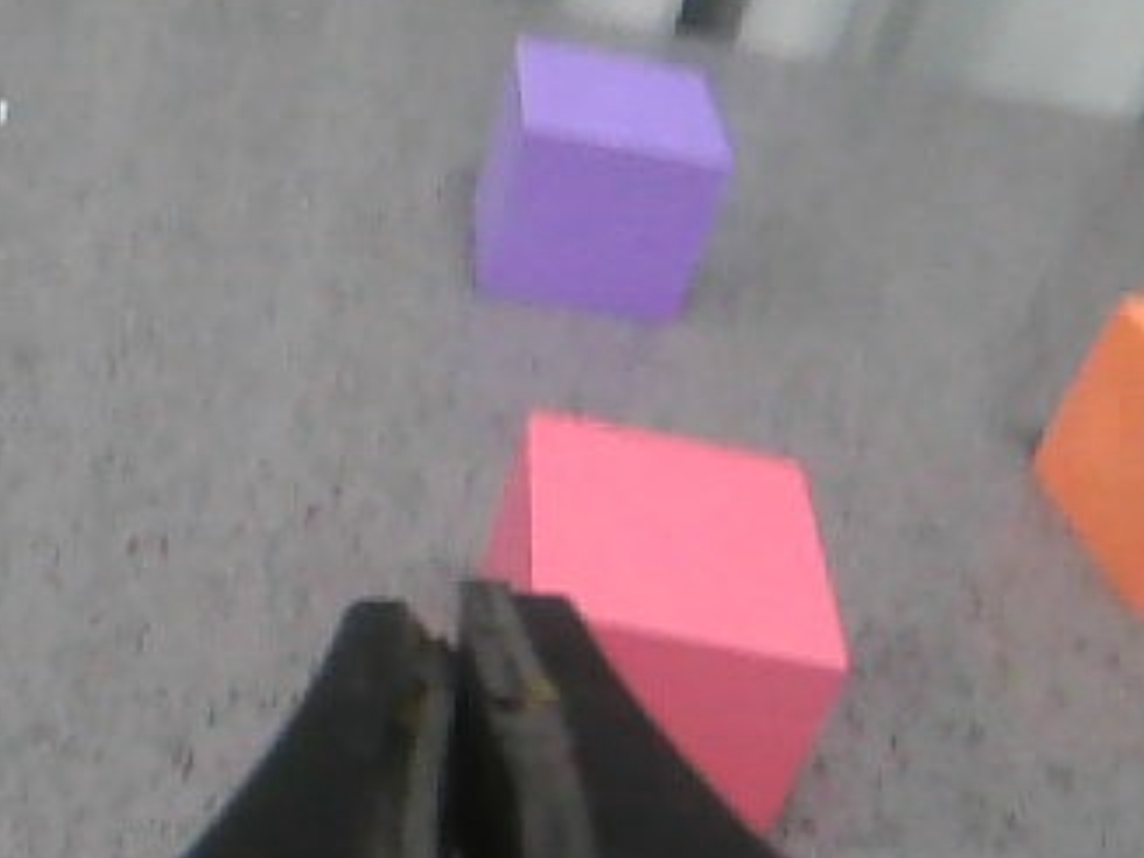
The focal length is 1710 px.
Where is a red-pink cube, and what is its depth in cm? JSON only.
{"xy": [683, 541], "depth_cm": 33.0}
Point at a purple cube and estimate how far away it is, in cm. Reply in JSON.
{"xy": [606, 155], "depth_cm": 47.0}
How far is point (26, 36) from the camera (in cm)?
56.9
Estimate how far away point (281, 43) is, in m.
0.61
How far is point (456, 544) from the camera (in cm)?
40.5
